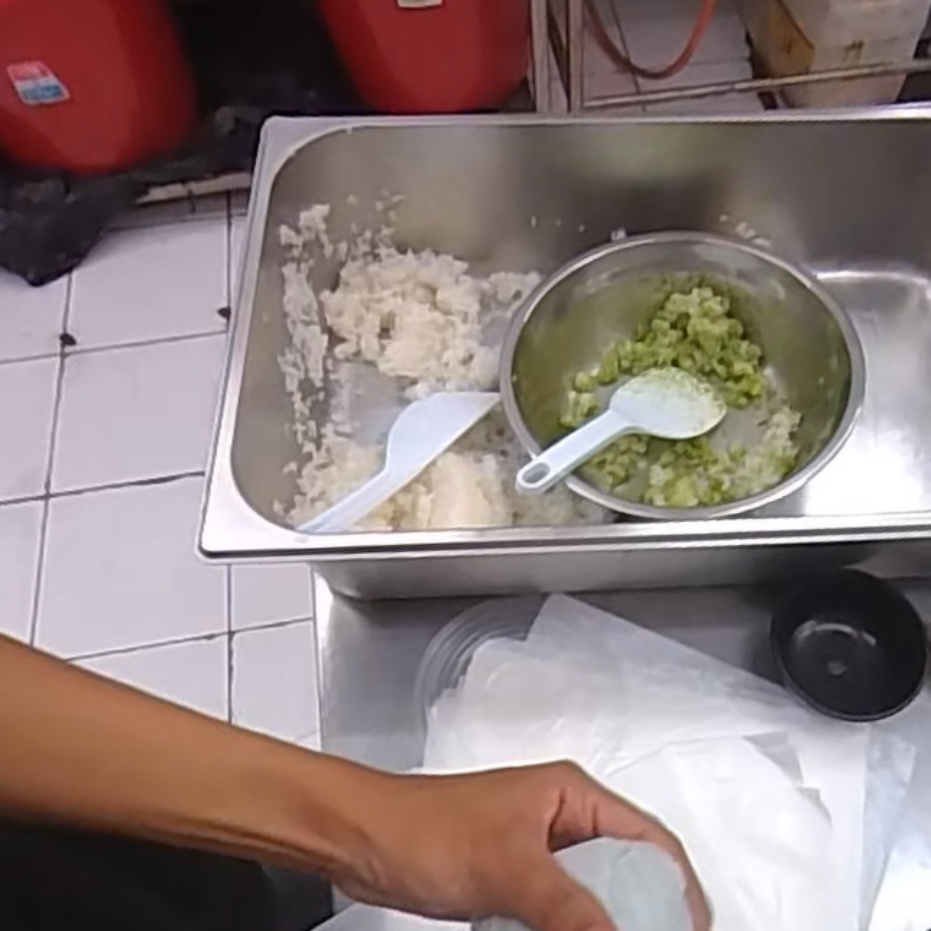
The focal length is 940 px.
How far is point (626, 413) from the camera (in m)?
0.611
